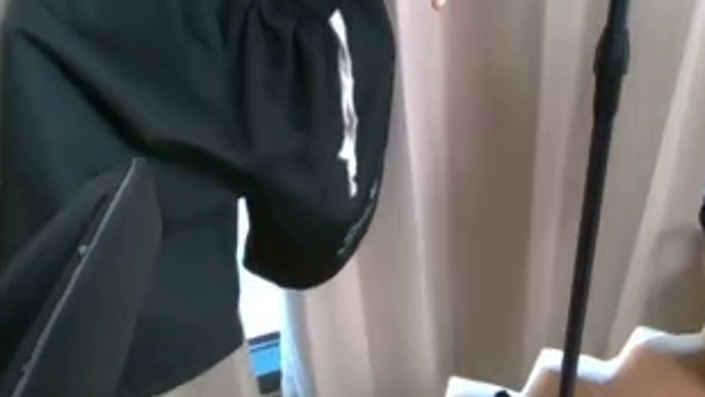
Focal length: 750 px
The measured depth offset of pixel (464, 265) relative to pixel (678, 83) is 173 mm.
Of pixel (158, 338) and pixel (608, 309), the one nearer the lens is pixel (158, 338).
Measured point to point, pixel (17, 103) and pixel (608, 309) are 1125 mm apart.
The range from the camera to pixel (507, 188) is 1102 mm.
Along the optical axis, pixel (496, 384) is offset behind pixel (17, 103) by 922 mm.
